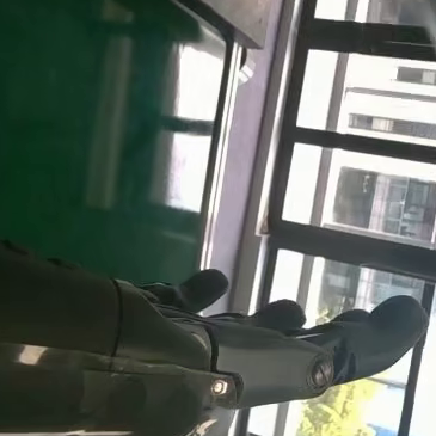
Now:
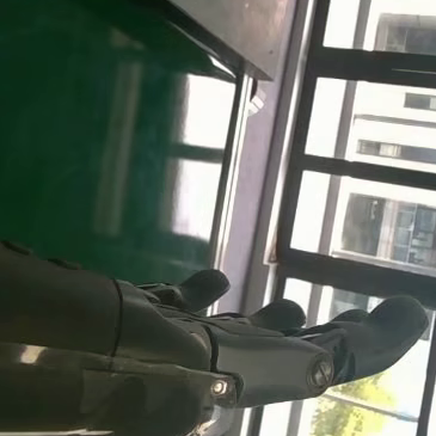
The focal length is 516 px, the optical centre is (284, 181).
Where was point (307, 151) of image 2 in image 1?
[299, 123]
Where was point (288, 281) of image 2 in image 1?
[280, 252]
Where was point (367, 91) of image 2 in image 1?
[359, 64]
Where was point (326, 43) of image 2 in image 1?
[318, 15]
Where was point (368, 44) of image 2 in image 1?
[360, 16]
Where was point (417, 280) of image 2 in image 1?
[408, 251]
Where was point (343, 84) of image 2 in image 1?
[335, 56]
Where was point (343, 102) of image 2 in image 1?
[335, 75]
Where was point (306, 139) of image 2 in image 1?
[297, 111]
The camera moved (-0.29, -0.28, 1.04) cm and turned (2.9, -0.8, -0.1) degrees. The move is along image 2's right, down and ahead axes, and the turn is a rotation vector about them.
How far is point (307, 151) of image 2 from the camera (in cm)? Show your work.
Match in image 1: (299, 123)
Lens distortion: small
Without the rotation = (299, 123) rotated by (-2.9, 0.8, 0.1) degrees = (306, 149)
Disparity in y = 149 - 151 = -2 px, too small to triangulate
Depth ≈ 278.5 cm
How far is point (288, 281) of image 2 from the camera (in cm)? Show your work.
Match in image 1: (280, 252)
Lens distortion: small
Without the rotation = (280, 252) rotated by (-2.9, 0.8, 0.1) degrees = (287, 279)
Disparity in y = 279 - 281 = -2 px, too small to triangulate
Depth ≈ 276.2 cm
